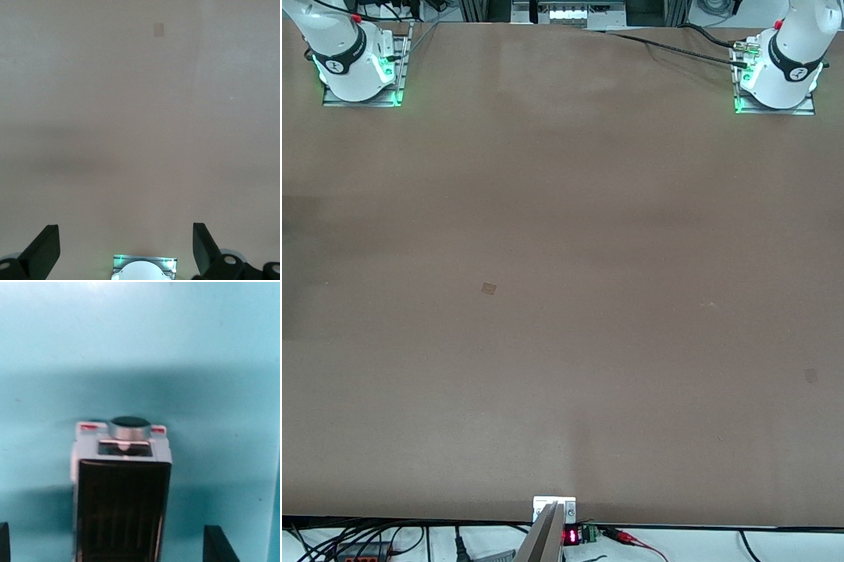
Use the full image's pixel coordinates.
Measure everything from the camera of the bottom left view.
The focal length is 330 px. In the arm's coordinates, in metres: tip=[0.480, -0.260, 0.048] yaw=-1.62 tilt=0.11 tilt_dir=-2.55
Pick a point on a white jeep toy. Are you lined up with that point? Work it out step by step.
White jeep toy: pixel (119, 515)
Going straight down, the gripper lands at: (109, 533)
Gap right in the image ≈ 0.005 m
Gap up in the image ≈ 0.012 m
Image right, in the arm's axes = (cos(yaw), sin(yaw)) = (cos(-1.62), sin(-1.62)) = (-0.049, -0.999)
Image up, in the arm's axes = (-sin(yaw), cos(yaw)) = (0.999, -0.049)
Move = gap right * image right + gap up * image up = 0.005 * (-0.049, -0.999) + 0.012 * (0.999, -0.049) = (0.012, -0.006) m
New position = tip + move = (0.480, -0.260) + (0.012, -0.006) = (0.492, -0.266) m
Distance to move = sqrt(0.012^2 + (-0.006)^2) = 0.013 m
Lined up (within 0.02 m)? 0.013 < 0.02, so yes
